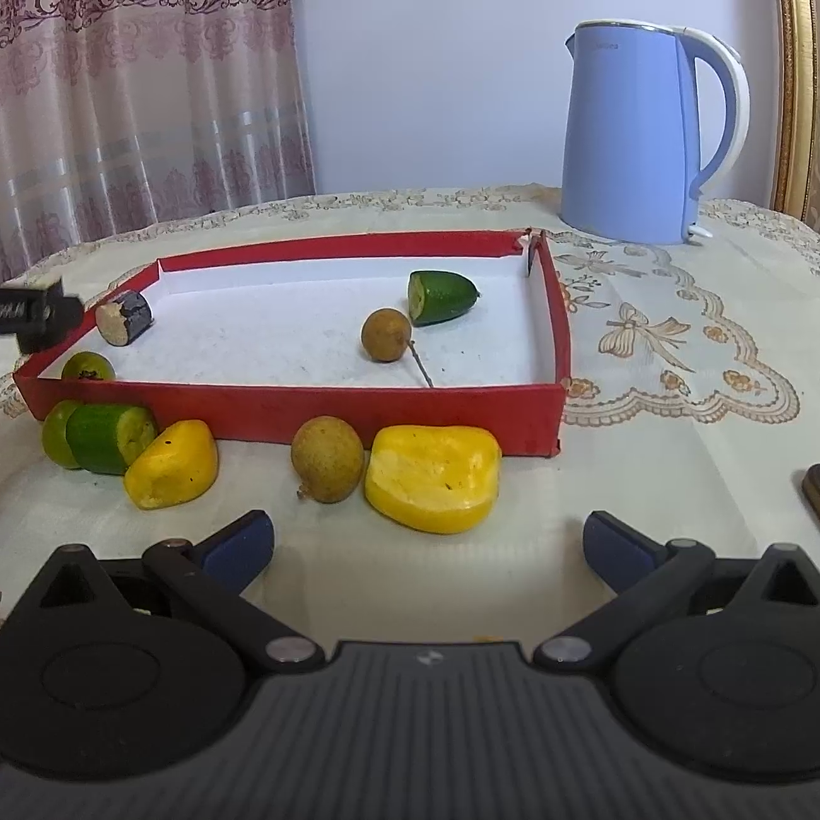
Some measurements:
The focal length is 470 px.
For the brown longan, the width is 3 centimeters.
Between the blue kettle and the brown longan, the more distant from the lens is the blue kettle.
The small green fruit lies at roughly 21 centimeters from the camera.
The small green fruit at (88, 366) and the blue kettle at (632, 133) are 47 centimeters apart.
